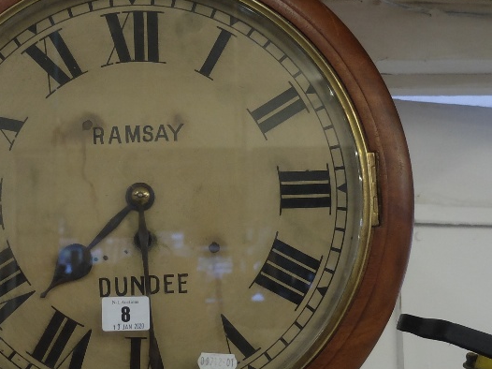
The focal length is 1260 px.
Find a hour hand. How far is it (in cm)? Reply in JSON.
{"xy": [80, 255], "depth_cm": 87.0}
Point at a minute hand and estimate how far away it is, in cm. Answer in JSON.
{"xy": [150, 332], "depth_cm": 86.4}
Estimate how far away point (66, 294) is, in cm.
86.7
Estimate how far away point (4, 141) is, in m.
0.882
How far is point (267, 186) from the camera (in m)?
0.874
